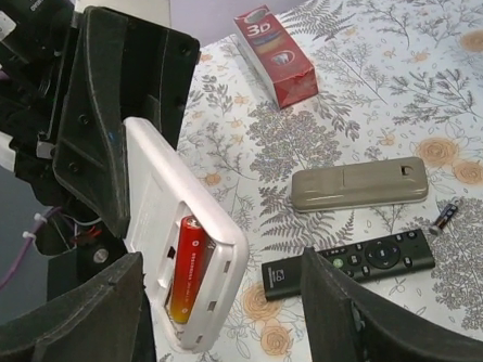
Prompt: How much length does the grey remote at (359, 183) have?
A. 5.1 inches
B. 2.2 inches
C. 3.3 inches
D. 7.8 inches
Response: A.

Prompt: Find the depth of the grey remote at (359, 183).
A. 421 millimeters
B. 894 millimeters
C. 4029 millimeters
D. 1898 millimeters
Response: A.

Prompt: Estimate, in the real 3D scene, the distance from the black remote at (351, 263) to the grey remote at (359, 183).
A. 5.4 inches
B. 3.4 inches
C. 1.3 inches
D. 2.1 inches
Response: B.

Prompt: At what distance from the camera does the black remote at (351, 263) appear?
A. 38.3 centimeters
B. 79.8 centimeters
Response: A.

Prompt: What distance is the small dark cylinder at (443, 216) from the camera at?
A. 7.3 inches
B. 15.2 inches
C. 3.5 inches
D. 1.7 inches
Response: B.

